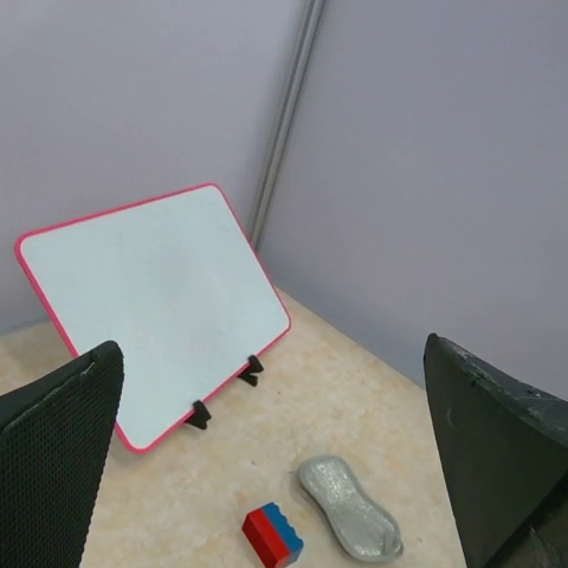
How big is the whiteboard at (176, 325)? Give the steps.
Physical span: about 29.6 cm
Endpoints: (111, 210), (214, 392)
Span in pixels = sqrt((214 - 111)^2 + (392 - 210)^2) = 209 px
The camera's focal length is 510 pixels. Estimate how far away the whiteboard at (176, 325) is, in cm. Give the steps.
Depth = focal length * physical span / span in pixels = 510 * 29.6 / 209 = 72.2 cm
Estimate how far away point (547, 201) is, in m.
0.783
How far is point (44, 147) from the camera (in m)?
0.716
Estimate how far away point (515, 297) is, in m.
0.849
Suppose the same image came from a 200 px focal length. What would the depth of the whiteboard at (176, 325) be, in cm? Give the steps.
Depth = focal length * physical span / span in pixels = 200 * 29.6 / 209 = 28.3 cm
